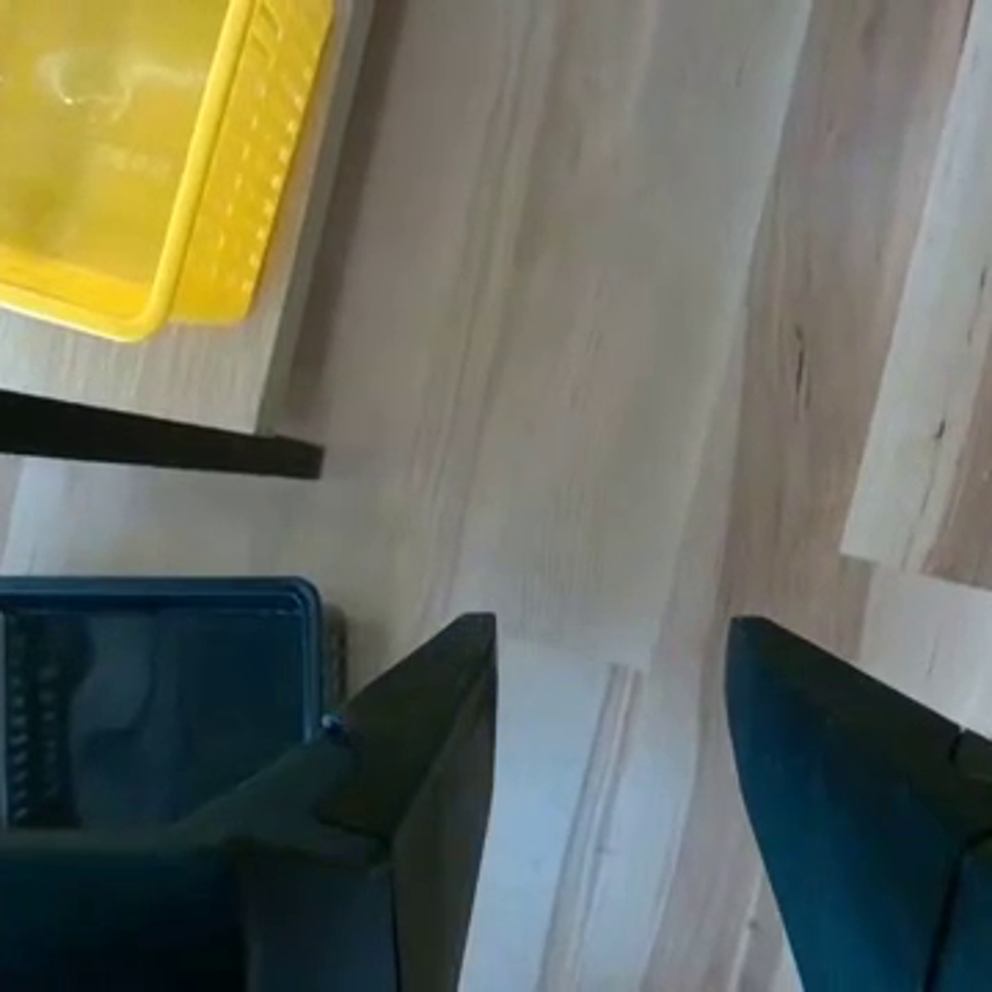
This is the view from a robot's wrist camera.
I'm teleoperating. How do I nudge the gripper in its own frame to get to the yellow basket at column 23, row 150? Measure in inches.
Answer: 6.5in to the left; 2.5in up; 7.3in forward.
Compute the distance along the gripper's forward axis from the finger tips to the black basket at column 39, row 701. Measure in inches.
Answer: 6.4in.
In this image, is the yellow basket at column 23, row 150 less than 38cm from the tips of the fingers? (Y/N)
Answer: Y.
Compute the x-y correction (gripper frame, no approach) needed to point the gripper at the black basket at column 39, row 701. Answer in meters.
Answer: 0.183m to the left; 0.111m down.
